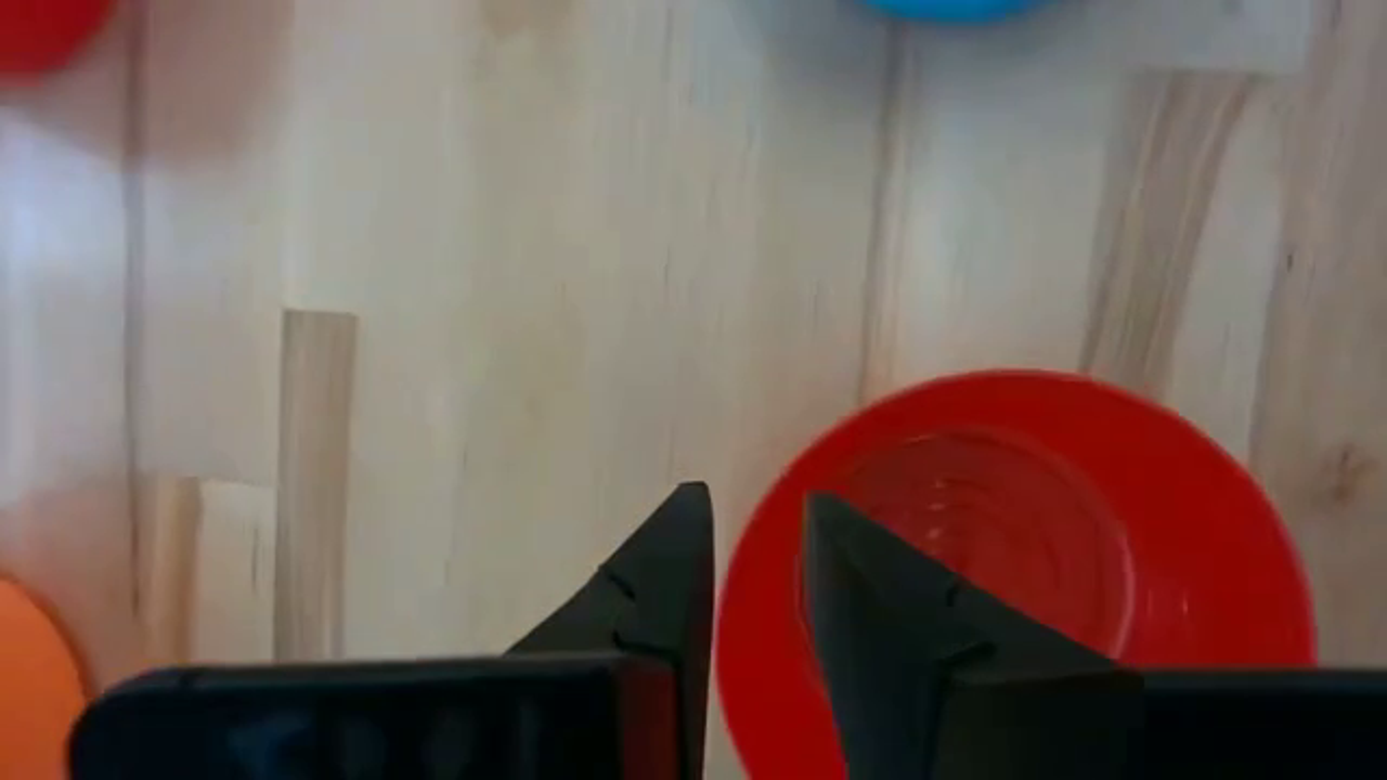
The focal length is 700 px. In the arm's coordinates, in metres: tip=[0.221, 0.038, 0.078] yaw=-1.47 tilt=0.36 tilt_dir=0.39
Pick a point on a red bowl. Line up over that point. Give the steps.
Red bowl: at (1032, 473)
Where the gripper would land: (771, 469)
Gap right in the image ≈ 0.067 m
Gap up in the image ≈ -0.001 m
Image right, in the arm's axes = (cos(yaw), sin(yaw)) = (cos(-1.47), sin(-1.47)) = (0.101, -0.995)
Image up, in the arm's axes = (-sin(yaw), cos(yaw)) = (0.995, 0.101)
Move = gap right × image right + gap up × image up = 0.067 × (0.101, -0.995) + (-0.001) × (0.995, 0.101) = (0.006, -0.067) m
New position = tip + move = (0.221, 0.038) + (0.006, -0.067) = (0.227, -0.029) m
Distance to move = √(0.006² + (-0.067)²) = 0.067 m
Already lined up (within 0.02 m)? 0.067 ≥ 0.02, so no
